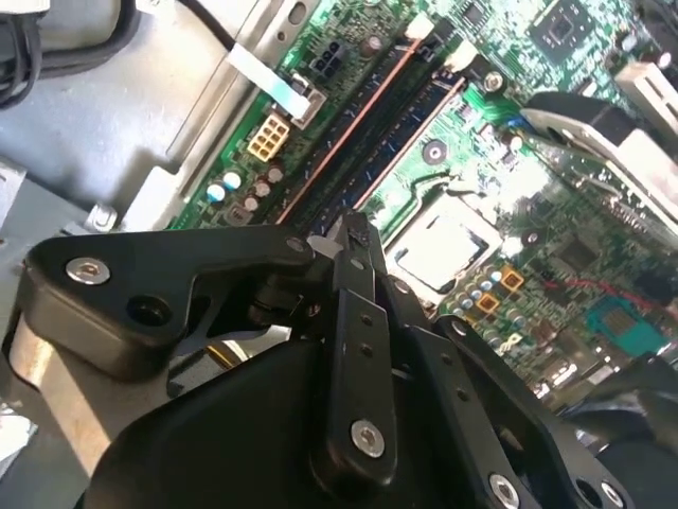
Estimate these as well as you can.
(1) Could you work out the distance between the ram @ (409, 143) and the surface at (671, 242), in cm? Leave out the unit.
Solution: 11
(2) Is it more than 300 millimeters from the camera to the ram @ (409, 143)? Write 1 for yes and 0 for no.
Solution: 0
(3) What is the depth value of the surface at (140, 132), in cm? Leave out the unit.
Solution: 20
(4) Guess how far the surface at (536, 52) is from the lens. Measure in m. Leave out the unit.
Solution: 0.18
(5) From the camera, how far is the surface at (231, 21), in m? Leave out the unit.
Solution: 0.18
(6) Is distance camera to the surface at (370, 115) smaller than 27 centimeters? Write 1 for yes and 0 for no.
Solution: 1
